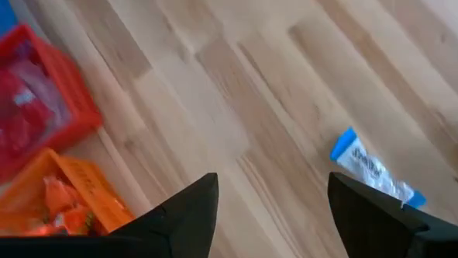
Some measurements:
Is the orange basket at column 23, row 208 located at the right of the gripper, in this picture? no
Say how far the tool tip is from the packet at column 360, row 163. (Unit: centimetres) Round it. approximately 14cm
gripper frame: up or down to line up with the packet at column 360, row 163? down
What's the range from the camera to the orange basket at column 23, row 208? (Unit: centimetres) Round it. approximately 26cm
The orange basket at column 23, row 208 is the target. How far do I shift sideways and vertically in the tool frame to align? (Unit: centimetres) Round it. 25cm left / 10cm down
